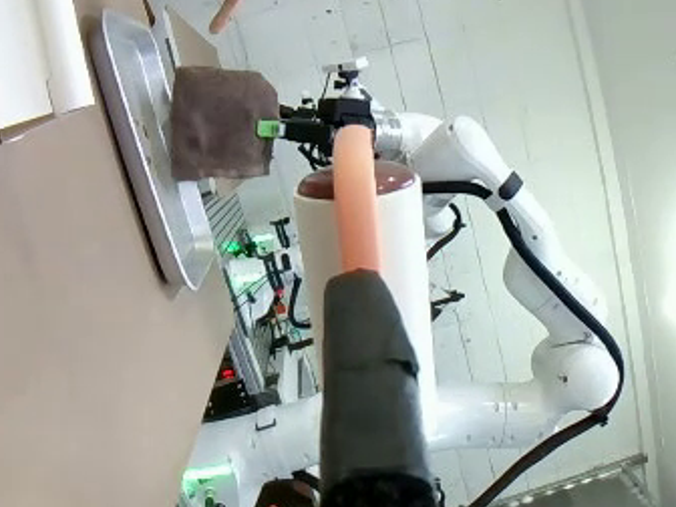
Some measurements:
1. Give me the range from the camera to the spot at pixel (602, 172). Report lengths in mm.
4225 mm
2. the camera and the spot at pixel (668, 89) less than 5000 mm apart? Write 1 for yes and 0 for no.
1
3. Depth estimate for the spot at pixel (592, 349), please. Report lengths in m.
1.081 m
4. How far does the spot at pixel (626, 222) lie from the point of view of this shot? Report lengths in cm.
422.6 cm
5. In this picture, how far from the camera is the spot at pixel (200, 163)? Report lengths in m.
0.981 m
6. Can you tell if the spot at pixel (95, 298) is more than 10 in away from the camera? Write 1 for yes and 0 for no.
1
